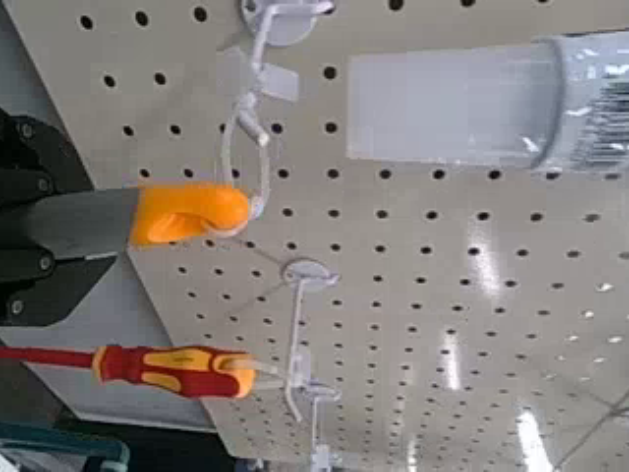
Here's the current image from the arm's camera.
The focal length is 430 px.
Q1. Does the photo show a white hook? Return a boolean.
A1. True

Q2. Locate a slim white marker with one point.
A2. No slim white marker in view, so I can't say.

